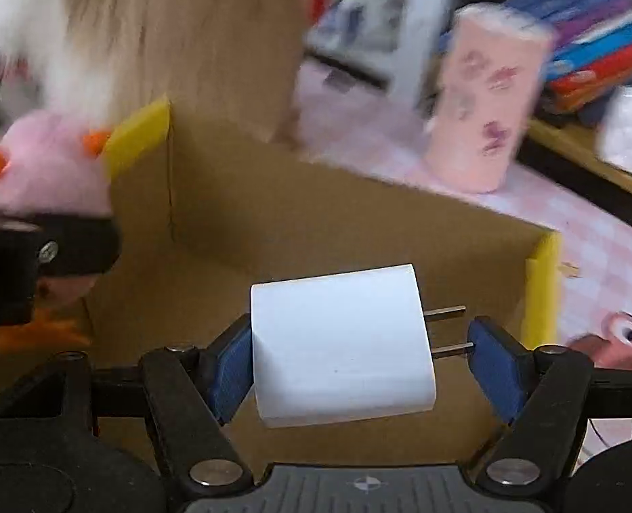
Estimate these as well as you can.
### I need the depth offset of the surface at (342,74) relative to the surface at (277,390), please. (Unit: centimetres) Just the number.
56.6

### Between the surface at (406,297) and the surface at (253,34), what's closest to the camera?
surface at (406,297)

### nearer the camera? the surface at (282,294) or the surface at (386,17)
surface at (282,294)

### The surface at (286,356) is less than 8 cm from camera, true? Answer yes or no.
no

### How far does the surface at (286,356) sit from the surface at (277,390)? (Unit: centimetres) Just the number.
0.9

